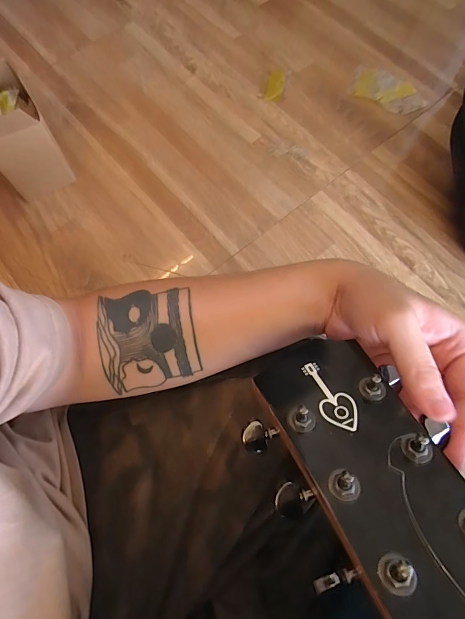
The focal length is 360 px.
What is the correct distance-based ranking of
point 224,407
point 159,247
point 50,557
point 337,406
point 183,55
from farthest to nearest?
point 183,55
point 159,247
point 224,407
point 50,557
point 337,406

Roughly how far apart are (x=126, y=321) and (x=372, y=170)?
1.877ft

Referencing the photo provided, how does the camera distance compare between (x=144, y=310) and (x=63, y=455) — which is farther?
(x=63, y=455)

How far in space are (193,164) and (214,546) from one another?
59.8 centimetres

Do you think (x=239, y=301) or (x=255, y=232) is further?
(x=255, y=232)

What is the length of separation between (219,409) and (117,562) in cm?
14.9

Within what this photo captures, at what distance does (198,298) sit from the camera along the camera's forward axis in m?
0.291

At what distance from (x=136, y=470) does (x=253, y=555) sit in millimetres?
121

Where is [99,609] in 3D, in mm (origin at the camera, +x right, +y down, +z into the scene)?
(-106, 239, 284)

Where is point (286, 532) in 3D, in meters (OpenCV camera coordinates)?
(0.046, 0.187, 0.298)

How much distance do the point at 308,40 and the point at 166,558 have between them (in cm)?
90.7

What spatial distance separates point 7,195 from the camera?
63.6 cm

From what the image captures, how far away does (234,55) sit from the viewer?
75.2cm

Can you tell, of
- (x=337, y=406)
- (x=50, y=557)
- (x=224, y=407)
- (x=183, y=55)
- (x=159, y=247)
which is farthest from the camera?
(x=183, y=55)

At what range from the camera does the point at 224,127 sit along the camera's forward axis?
2.283 ft

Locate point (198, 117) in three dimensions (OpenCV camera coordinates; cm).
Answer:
(-6.7, -38.1, 70.6)

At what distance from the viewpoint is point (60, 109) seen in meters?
0.728

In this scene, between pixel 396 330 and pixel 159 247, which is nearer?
pixel 396 330

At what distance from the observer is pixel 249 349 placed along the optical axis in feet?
0.972

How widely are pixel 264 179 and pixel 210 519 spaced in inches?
21.73

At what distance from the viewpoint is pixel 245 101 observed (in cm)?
71.3

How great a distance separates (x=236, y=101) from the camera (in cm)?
71.5

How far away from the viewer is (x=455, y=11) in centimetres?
77.2
